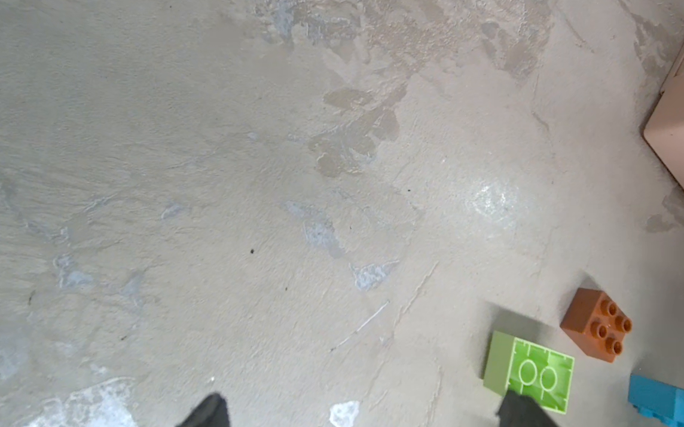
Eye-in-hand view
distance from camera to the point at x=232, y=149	21 cm
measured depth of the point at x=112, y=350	19 cm
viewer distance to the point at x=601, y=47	29 cm
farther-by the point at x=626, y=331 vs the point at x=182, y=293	5 cm
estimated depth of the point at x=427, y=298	23 cm
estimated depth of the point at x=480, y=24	25 cm
